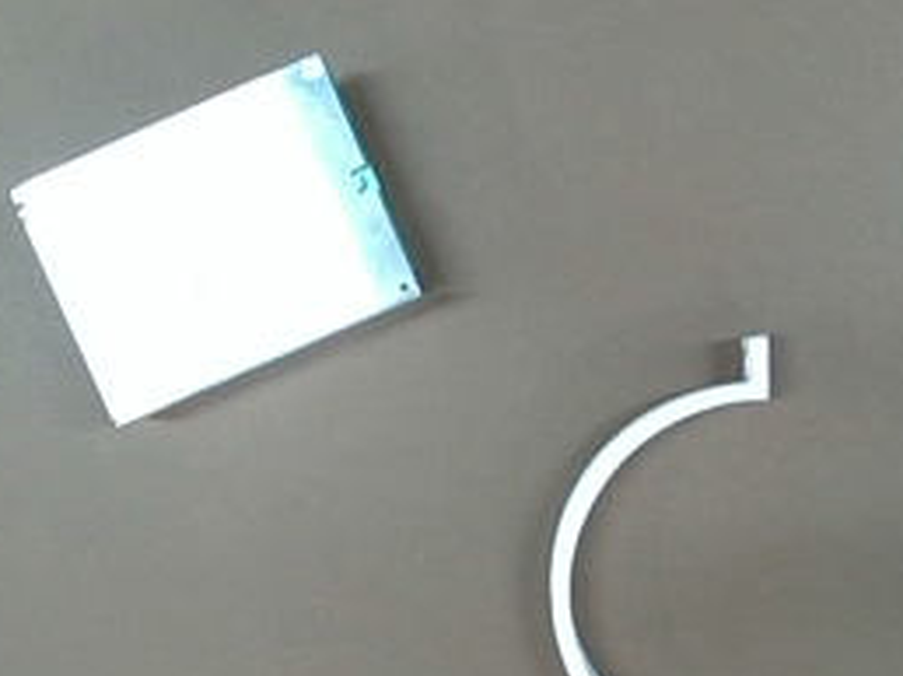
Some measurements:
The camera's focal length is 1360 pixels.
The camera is 555 millimeters above the work surface.
